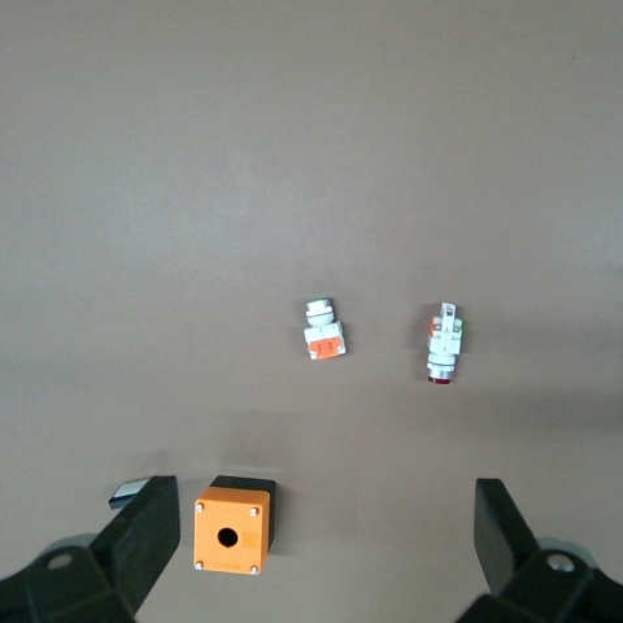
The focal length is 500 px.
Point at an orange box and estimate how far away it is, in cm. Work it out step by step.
Position in the image: (234, 509)
Endpoints: (230, 571), (235, 478)
Size in the image = sqrt((235 - 230)**2 + (571 - 478)**2) = 93 px
Real size ~ 9.5 cm
Depth = focal length * real size / size in the image = 500 * 9.5 / 93 = 51.1 cm
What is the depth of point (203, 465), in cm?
57.6
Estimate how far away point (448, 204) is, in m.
0.53
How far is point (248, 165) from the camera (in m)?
0.54
